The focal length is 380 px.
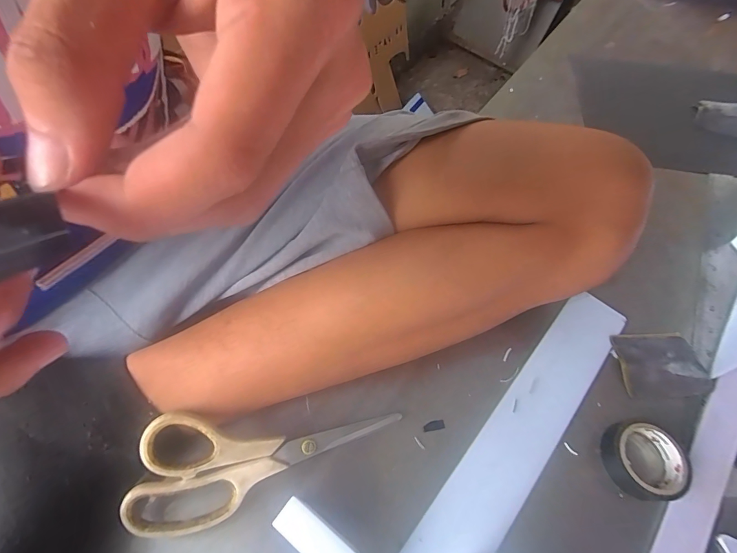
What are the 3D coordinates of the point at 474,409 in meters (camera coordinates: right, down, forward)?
(0.085, 0.106, 0.305)

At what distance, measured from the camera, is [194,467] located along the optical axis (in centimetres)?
25.2

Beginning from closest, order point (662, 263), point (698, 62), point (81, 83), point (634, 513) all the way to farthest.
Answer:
1. point (81, 83)
2. point (634, 513)
3. point (662, 263)
4. point (698, 62)

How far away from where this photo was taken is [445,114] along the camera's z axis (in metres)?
0.289

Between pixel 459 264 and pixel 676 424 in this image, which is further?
pixel 676 424

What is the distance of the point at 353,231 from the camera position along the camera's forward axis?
0.899ft

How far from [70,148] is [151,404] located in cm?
22.7

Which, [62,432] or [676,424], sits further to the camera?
[676,424]

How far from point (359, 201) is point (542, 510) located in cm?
25.8

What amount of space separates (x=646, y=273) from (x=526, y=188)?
0.217 meters

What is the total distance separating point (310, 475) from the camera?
27.2 centimetres

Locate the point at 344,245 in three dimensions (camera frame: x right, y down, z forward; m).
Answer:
(-0.018, -0.023, 0.281)

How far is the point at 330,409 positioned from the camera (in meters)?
0.302

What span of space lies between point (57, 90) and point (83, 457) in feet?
0.820

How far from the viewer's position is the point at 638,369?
317 mm

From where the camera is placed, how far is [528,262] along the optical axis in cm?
26.1

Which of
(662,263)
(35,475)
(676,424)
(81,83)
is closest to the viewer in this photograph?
(81,83)

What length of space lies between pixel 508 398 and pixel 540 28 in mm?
2048

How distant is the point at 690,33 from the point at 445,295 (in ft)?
2.602

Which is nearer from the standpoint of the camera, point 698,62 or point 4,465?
point 4,465

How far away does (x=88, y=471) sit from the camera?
0.238 m

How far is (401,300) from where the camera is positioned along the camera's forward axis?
25.5 cm

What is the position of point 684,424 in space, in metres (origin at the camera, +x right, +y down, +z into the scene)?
(0.255, 0.119, 0.308)
